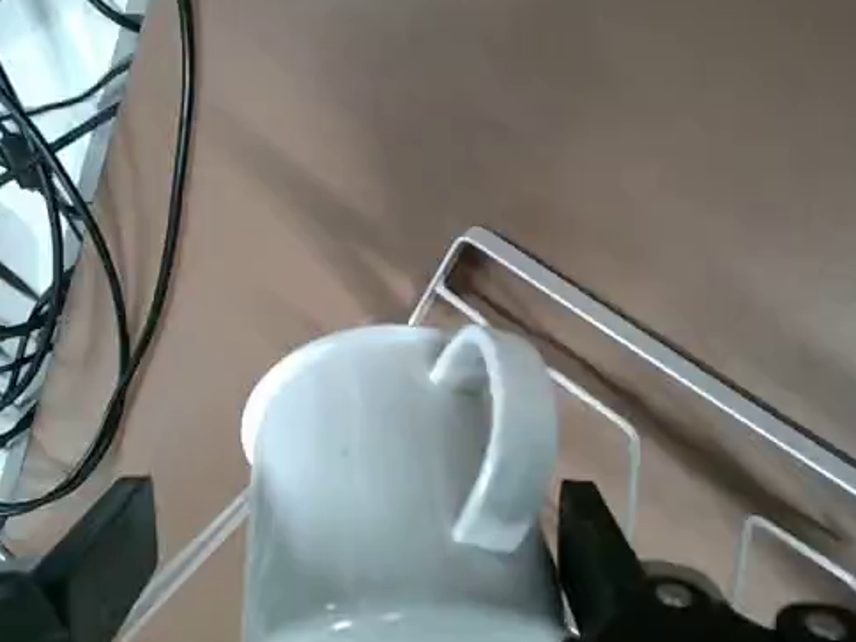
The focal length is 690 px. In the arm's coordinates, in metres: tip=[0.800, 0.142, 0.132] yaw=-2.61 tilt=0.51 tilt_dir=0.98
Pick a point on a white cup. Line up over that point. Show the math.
White cup: at (400, 443)
Where the gripper would land: (361, 490)
Error right in the image ≈ 0.011 m
Error up in the image ≈ 0.017 m
Image right, in the arm's axes = (cos(yaw), sin(yaw)) = (cos(-2.61), sin(-2.61)) = (-0.862, -0.507)
Image up, in the arm's axes = (-sin(yaw), cos(yaw)) = (0.507, -0.862)
Move = error right * image right + error up * image up = 0.011 * (-0.862, -0.507) + 0.017 * (0.507, -0.862) = (-0.001, -0.020) m
New position = tip + move = (0.800, 0.142) + (-0.001, -0.020) = (0.799, 0.122) m
Distance to move = sqrt((-0.001)^2 + (-0.020)^2) = 0.02002 m
Lined up before the move (within 0.02 m)? 0.02002 >= 0.02, so no
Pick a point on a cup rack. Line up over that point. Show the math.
Cup rack: at (780, 434)
Where the gripper would land: (361, 490)
Error right in the image ≈ 0.092 m
Error up in the image ≈ -0.039 m (as if seen from straight overhead; perspective puts the point's pixel above the landing spot)
Image right, in the arm's axes = (cos(yaw), sin(yaw)) = (cos(-2.61), sin(-2.61)) = (-0.862, -0.507)
Image up, in the arm's axes = (-sin(yaw), cos(yaw)) = (0.507, -0.862)
Move = error right * image right + error up * image up = 0.092 * (-0.862, -0.507) + (-0.039) * (0.507, -0.862) = (-0.099, -0.013) m
New position = tip + move = (0.800, 0.142) + (-0.099, -0.013) = (0.701, 0.129) m
Distance to move = sqrt((-0.099)^2 + (-0.013)^2) = 0.100 m
Lined up before the move (within 0.02 m)? 0.100 >= 0.02, so no
